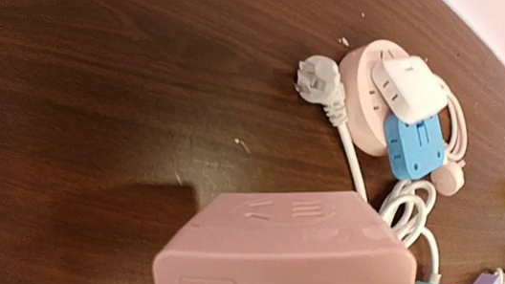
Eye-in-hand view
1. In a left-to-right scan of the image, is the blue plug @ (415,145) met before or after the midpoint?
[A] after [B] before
A
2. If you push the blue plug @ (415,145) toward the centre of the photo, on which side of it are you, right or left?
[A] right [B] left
A
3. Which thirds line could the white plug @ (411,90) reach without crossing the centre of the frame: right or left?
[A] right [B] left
A
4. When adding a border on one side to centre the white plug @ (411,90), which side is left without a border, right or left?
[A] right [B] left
B
